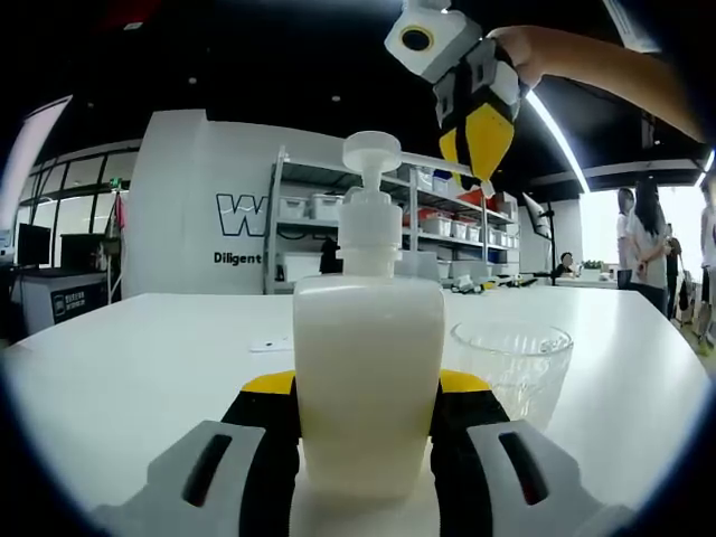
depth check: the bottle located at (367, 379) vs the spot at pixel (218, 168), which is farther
The spot at pixel (218, 168)

